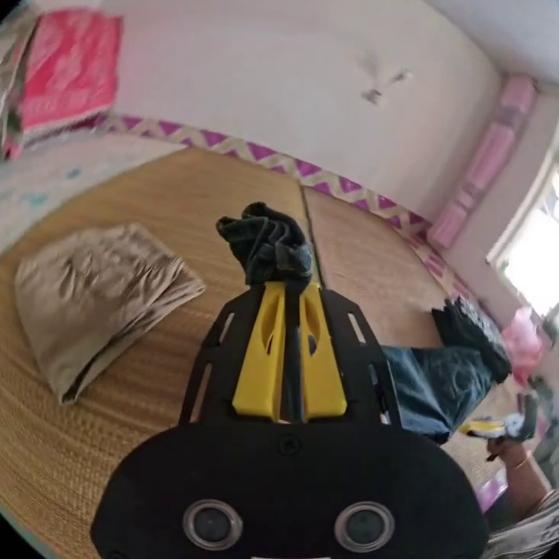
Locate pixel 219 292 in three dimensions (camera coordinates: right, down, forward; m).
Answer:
(-0.157, 0.034, 0.555)

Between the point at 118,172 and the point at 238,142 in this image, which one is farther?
the point at 238,142

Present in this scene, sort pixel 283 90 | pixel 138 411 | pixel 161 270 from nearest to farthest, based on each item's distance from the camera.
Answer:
pixel 138 411 → pixel 161 270 → pixel 283 90

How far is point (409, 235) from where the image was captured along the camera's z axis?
197.2cm

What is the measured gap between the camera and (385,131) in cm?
147.2

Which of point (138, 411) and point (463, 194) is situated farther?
point (463, 194)

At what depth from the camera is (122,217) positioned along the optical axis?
2.098ft

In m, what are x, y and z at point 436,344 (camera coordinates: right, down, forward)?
(0.646, 0.271, 0.722)

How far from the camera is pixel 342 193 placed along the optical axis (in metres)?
1.87

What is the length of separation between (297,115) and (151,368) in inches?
74.62

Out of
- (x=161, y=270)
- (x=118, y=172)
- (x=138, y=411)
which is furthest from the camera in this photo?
(x=118, y=172)

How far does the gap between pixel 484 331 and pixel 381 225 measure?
52.65 inches

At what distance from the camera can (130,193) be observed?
2.511 feet

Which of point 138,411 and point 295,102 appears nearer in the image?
point 138,411

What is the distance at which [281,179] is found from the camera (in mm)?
1611

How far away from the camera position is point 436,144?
145.8 cm

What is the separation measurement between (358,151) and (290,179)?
662mm

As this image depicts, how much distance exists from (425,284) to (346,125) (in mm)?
1418

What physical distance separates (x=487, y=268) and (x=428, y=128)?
1.38m

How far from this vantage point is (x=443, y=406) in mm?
465

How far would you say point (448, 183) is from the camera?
1.68 meters

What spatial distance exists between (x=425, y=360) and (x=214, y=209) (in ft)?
3.33

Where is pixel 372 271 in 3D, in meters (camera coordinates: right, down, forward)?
(0.449, -0.041, 0.987)
